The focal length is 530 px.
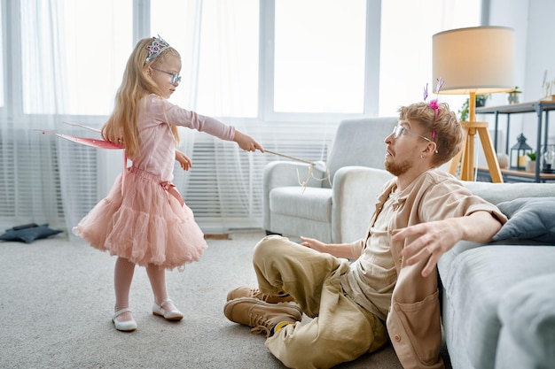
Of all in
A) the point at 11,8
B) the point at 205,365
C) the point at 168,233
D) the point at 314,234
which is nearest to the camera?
the point at 205,365

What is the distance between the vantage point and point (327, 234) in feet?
9.29

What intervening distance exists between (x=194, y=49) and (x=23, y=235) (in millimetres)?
1736

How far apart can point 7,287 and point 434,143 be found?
2038mm

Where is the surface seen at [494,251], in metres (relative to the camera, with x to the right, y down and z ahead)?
(0.43, 0.13, 1.05)

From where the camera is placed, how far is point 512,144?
4.14 meters

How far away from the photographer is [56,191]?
392cm

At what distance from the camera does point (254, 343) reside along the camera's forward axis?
174cm

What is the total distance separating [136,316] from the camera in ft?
6.69

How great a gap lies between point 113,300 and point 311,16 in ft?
8.94

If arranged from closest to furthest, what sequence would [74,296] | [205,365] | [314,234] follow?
[205,365] < [74,296] < [314,234]

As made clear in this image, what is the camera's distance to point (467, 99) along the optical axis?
3.98 m

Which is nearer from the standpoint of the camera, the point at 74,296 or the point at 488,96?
the point at 74,296

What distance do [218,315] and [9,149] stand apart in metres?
2.71

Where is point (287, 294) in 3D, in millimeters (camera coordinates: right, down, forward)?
(37, 395, 1911)

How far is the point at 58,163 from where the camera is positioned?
12.7ft

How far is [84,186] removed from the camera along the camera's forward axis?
3908 millimetres

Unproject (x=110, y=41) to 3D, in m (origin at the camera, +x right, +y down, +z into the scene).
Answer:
(-1.21, -1.04, 3.84)

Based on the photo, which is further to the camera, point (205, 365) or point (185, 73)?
point (185, 73)

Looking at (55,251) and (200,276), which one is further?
(55,251)

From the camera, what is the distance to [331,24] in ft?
13.4

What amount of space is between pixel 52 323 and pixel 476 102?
3.33m

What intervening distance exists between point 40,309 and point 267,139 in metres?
2.27
